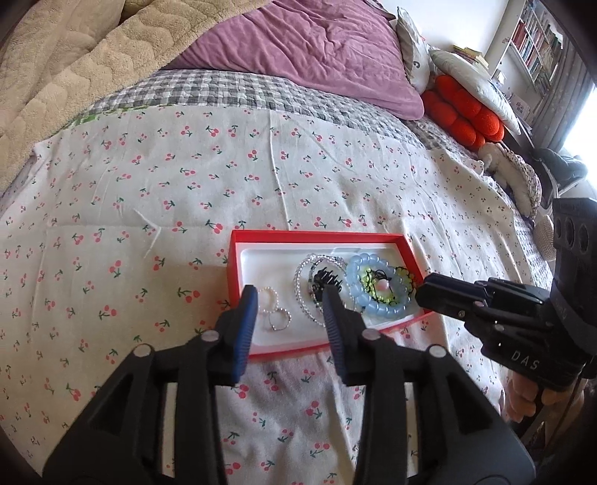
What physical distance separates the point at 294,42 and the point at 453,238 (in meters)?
0.562

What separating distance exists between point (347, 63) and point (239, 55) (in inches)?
11.50

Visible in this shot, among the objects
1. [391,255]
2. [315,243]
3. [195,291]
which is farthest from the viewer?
[391,255]

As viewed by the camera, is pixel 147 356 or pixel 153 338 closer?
pixel 147 356

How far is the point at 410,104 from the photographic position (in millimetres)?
570

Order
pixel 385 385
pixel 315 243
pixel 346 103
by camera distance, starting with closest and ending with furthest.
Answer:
pixel 385 385 → pixel 315 243 → pixel 346 103

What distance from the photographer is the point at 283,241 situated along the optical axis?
187mm

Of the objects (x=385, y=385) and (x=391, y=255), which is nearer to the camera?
(x=385, y=385)

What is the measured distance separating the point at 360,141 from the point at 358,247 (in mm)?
237

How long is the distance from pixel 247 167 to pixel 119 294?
209 mm

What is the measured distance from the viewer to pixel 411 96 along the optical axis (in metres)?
0.566

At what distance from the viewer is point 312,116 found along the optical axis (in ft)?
1.161

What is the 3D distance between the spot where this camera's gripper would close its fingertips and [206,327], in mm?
80

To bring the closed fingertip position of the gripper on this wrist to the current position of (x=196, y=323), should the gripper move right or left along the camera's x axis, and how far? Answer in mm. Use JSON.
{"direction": "left", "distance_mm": 72}

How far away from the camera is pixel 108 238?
17.4 cm

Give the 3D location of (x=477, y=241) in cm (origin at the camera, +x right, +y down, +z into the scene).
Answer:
(38.1, 1.3, 34.8)

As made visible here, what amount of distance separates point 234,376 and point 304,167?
290mm

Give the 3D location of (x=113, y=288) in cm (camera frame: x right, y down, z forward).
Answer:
(-15.2, 4.7, 15.2)

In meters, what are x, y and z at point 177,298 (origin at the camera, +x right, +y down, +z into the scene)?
(-0.090, 0.051, 0.166)

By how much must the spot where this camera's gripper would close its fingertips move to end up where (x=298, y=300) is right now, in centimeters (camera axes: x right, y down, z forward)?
(0.7, 1.3, 3.3)

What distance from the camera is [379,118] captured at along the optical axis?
0.463 meters

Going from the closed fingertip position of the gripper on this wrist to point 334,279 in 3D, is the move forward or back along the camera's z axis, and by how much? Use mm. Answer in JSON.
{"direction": "forward", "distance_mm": 47}

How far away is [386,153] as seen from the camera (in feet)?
1.237

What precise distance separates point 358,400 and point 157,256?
0.734ft

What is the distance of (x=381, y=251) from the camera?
221 millimetres

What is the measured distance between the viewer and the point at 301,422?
0.142m

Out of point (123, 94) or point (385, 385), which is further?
point (123, 94)
